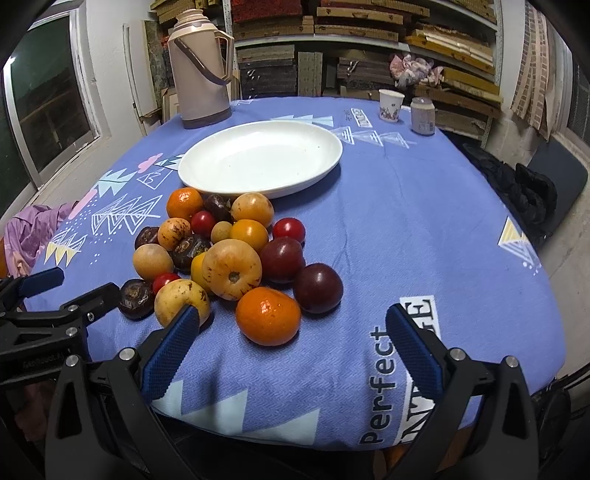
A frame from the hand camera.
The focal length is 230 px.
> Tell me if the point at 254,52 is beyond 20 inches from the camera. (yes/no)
Yes
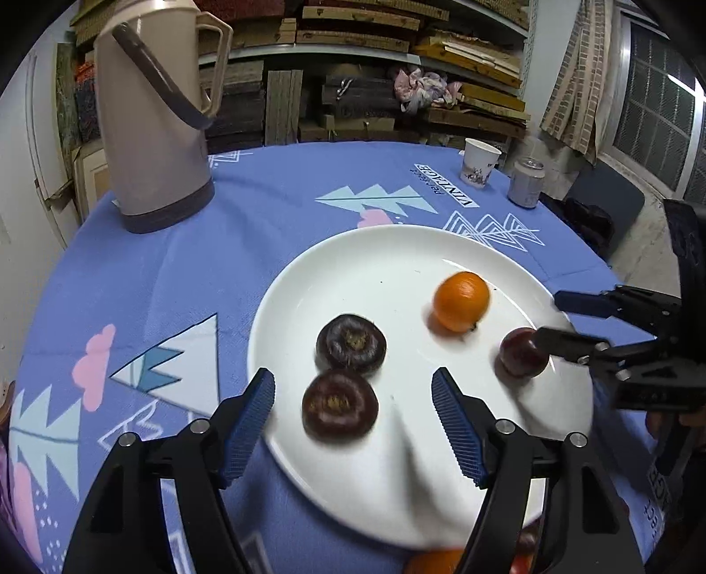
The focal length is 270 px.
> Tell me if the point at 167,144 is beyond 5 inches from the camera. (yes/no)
Yes
